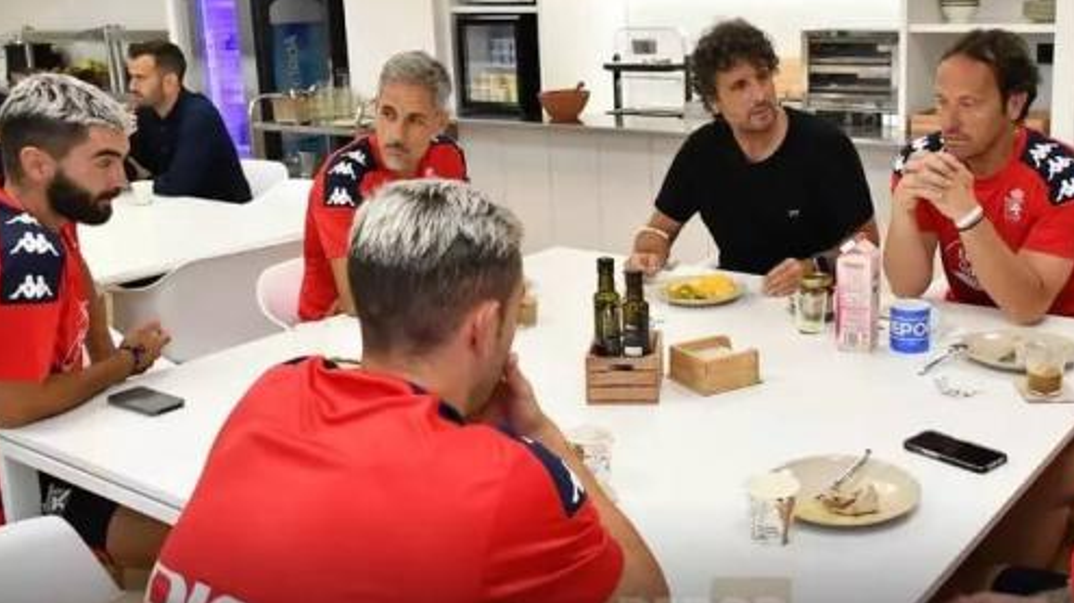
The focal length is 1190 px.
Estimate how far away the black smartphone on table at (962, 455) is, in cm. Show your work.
Edge pixels: (908, 437), (1000, 466)
Physical size ≈ 15.0 cm
Apparent size = √((1000 - 908)² + (466 - 437)²) = 96 px
Distance from the camera = focal length · physical size / apparent size = 1190 · 15.0 / 96 = 185.9 cm
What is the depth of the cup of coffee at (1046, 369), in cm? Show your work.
Edge pixels: (1043, 342), (1043, 398)
Physical size ≈ 10.1 cm
Apparent size = 398 - 342 = 56 px
Distance from the camera = focal length · physical size / apparent size = 1190 · 10.1 / 56 = 214.6 cm
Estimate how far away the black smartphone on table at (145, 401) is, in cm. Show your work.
Edge pixels: (106, 399), (184, 404)
Physical size ≈ 13.9 cm
Apparent size = √((184 - 106)² + (404 - 399)²) = 78 px
Distance from the camera = focal length · physical size / apparent size = 1190 · 13.9 / 78 = 212.1 cm
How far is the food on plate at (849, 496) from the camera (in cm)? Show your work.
Edge pixels: (821, 502), (879, 493)
Physical size ≈ 8.2 cm
Apparent size = √((879 - 821)² + (502 - 493)²) = 59 px
Distance from the camera = focal length · physical size / apparent size = 1190 · 8.2 / 59 = 165.4 cm
